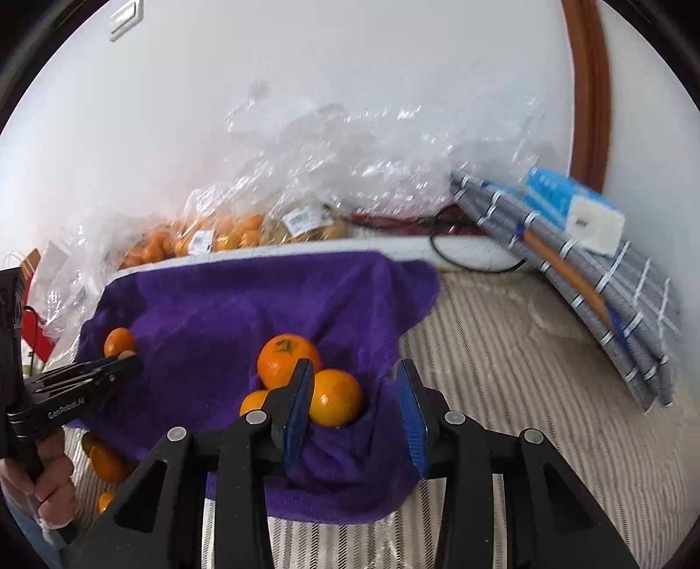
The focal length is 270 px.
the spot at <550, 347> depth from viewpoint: 18.3 centimeters
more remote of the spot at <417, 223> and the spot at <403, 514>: the spot at <417, 223>
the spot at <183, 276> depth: 26.9 centimeters
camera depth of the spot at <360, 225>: 33.6 centimeters
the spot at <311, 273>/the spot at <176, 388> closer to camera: the spot at <176, 388>
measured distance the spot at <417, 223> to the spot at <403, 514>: 27.0 centimeters
